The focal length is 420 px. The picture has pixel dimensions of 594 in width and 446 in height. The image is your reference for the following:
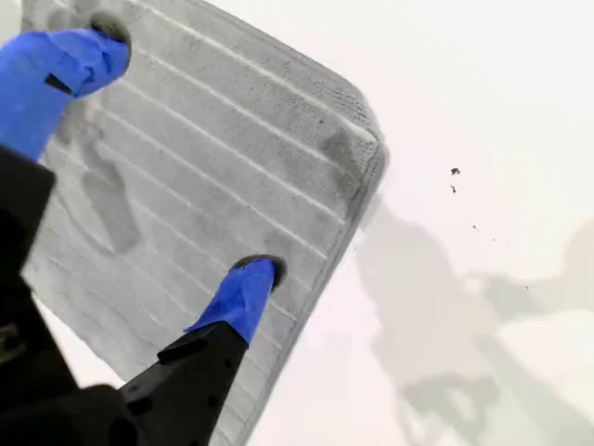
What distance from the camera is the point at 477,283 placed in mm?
206

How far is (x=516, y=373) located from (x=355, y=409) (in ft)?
0.322

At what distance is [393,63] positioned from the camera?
0.672 feet

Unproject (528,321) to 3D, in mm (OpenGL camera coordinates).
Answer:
(106, -46, -197)

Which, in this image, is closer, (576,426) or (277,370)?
(576,426)

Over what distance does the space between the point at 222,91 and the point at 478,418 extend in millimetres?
234

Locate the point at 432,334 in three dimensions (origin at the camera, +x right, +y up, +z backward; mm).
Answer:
(70, -59, -222)

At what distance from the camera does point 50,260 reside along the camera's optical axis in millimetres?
404

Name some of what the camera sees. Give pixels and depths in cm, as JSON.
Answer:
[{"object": "cloth", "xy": [187, 187], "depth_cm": 29.1}]

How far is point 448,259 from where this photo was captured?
21.0 centimetres

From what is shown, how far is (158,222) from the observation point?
314 millimetres

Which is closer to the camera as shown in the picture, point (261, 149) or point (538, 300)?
point (538, 300)

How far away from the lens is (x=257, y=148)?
0.832 ft

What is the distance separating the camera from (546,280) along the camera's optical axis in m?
0.190

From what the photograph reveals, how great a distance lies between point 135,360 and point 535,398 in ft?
1.006

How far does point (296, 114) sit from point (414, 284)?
11.3cm

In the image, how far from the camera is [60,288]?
405mm
